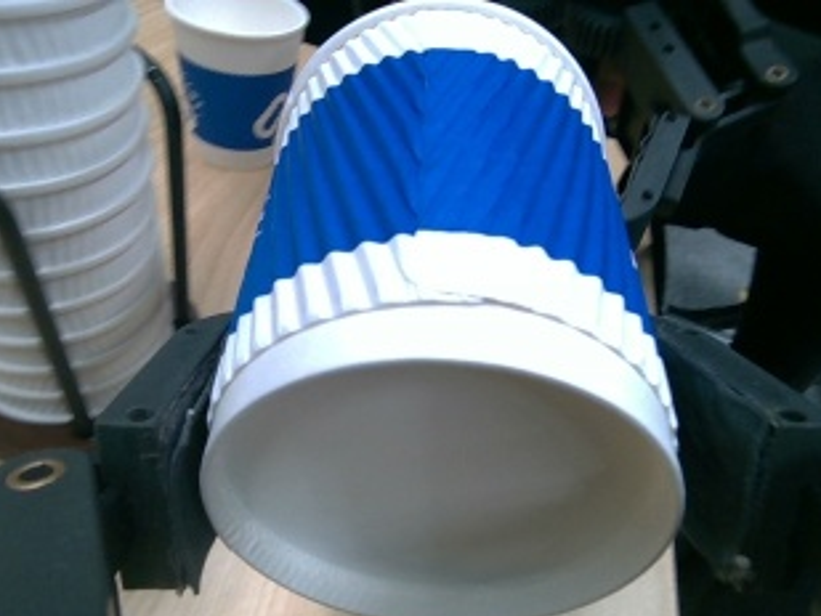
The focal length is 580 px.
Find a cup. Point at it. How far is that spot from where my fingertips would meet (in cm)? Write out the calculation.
Where the fingertips would meet: pixel (425, 351), depth ≈ 11.2 cm
Cup: pixel (439, 471), depth ≈ 7.0 cm
Ahead = object depth − fingertip depth = 7.0 − 11.2 = -4.2 cm
Right of the fingertips ≈ -0.2 cm
Down from the fingertips ≈ 1.2 cm
Straight-line distance = √(ahead² + right² + down²) = √((-4.2)² + (-0.2)² + 1.2²) = 4.4 cm
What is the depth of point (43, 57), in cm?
13.4
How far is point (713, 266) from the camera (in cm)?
162.8
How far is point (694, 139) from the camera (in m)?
0.16
